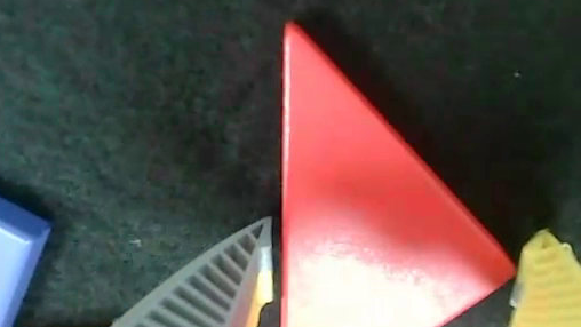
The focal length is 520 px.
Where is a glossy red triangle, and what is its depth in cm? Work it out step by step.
Pixel: (361, 241)
Endpoints: (281, 224), (479, 224)
Size in pixels = 479 - 281 = 198 px
Real size: about 3.9 cm
Depth = focal length * real size / size in pixels = 520 * 3.9 / 198 = 10.2 cm
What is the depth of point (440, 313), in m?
0.11
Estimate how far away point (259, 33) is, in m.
0.10
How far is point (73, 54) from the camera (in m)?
0.10
